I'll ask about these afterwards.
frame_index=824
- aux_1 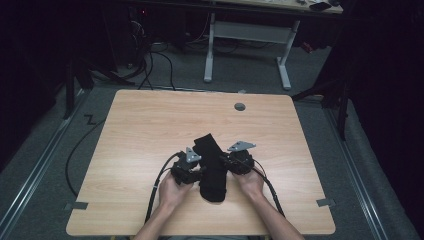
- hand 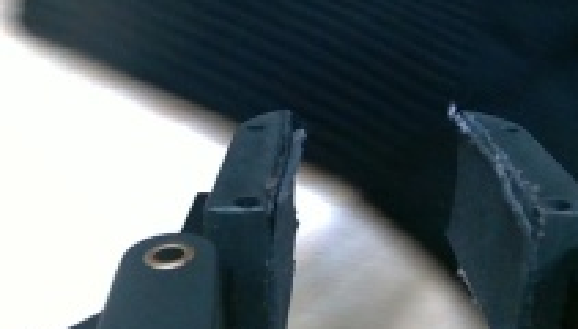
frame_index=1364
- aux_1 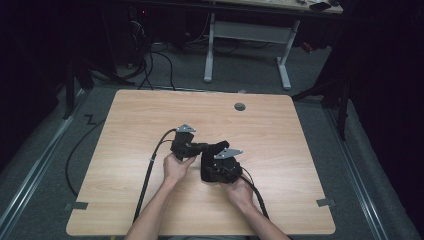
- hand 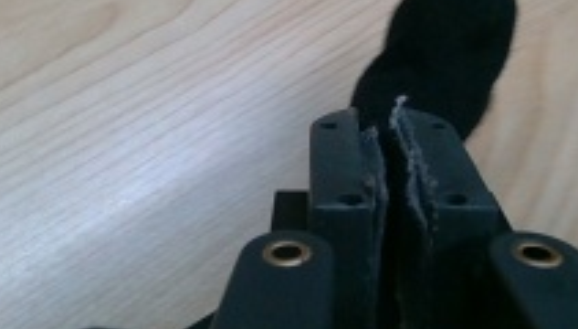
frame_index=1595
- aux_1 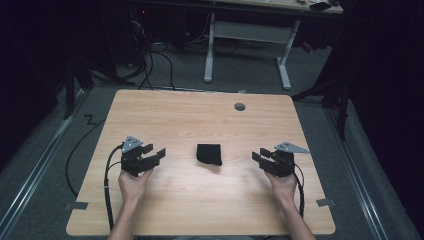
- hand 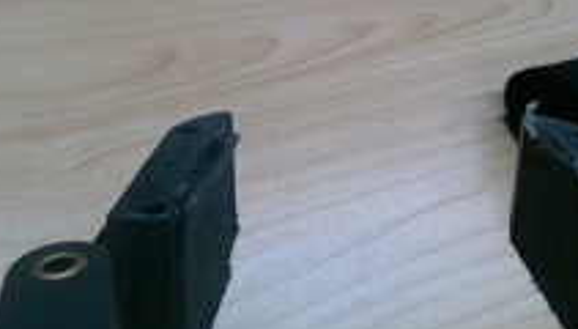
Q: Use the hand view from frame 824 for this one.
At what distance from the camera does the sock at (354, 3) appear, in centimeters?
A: Its depth is about 13.0 centimeters.
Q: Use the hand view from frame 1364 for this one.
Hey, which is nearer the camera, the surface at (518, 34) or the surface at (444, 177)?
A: The surface at (444, 177), by the look of it.
